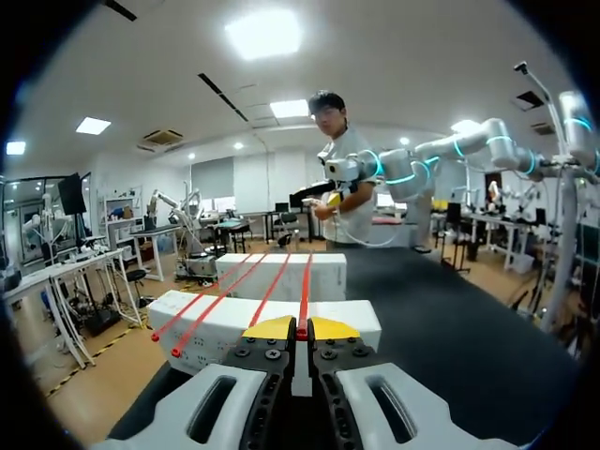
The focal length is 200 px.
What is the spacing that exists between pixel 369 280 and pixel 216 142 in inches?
181.76

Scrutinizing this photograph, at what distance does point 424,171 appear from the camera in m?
0.658

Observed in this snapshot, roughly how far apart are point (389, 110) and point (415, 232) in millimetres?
2254

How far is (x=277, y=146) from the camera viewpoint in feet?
15.850

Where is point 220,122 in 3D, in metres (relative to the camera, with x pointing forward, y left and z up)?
(3.081, 1.568, 2.052)

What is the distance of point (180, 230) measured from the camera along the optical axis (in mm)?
2705

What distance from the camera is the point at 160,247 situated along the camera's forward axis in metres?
4.126

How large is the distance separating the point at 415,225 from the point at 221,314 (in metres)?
2.059

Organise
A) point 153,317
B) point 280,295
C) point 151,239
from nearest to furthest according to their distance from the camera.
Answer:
1. point 153,317
2. point 280,295
3. point 151,239

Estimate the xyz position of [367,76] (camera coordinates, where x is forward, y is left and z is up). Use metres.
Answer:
(1.919, -0.821, 2.040)

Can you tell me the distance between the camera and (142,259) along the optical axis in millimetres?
3158

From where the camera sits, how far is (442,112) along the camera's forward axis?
2497mm

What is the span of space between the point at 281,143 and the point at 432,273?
16.008 feet

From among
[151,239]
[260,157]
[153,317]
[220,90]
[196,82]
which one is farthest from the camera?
[260,157]

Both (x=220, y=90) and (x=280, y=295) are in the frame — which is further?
(x=220, y=90)

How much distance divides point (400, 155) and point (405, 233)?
4.939ft

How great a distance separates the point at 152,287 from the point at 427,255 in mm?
3767

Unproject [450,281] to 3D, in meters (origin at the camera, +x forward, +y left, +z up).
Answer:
(0.451, -0.425, -0.146)

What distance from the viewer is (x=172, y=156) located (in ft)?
13.416

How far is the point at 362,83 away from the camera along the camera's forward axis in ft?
6.964

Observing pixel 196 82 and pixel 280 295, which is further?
pixel 196 82

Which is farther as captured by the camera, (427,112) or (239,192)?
(239,192)

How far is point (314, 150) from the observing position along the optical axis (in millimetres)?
4991
